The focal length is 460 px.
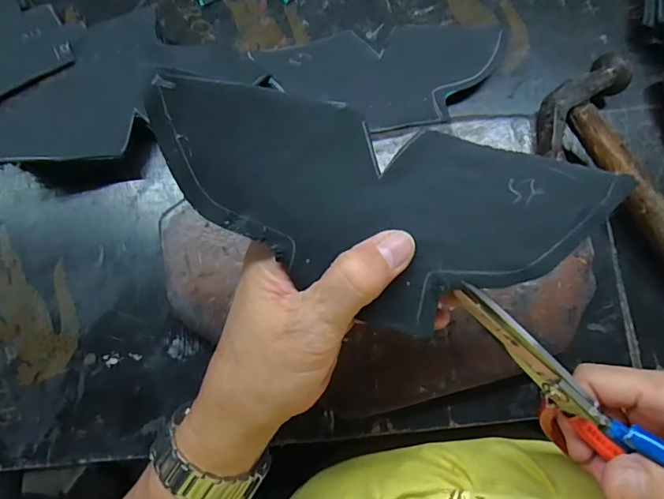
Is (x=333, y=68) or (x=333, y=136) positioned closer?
(x=333, y=136)

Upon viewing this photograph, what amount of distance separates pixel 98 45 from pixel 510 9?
30.5 centimetres

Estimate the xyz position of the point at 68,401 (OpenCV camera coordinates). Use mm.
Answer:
(-167, 96, 291)

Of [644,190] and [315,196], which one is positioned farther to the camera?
[644,190]

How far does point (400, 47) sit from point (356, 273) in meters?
0.24

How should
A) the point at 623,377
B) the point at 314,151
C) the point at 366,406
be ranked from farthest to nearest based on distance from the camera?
the point at 366,406
the point at 623,377
the point at 314,151

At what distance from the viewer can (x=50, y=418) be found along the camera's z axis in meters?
0.29

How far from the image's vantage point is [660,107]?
342 millimetres

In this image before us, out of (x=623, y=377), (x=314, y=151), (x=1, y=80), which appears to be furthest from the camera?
(x=1, y=80)

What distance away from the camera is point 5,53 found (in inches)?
13.18

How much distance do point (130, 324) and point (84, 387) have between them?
0.156ft

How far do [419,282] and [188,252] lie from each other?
16.0 centimetres

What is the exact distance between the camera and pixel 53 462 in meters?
0.28

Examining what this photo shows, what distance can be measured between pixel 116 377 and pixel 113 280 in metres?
0.06

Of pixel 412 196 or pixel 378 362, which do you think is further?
pixel 378 362

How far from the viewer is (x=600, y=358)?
11.90 inches

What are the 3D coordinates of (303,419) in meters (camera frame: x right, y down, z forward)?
(-0.018, 0.108, 0.291)

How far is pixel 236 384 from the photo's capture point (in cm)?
18.9

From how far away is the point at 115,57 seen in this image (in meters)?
0.31

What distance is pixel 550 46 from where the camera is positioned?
1.168ft

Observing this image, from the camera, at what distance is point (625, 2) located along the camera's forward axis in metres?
0.36

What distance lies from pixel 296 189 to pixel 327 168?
0.052 ft

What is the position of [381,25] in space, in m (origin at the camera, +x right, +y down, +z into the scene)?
(0.038, -0.172, 0.354)
